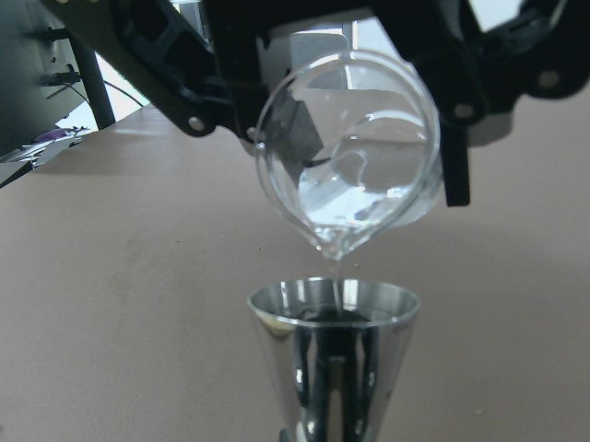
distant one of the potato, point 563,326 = not in the image
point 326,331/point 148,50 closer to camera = point 326,331
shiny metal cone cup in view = YES
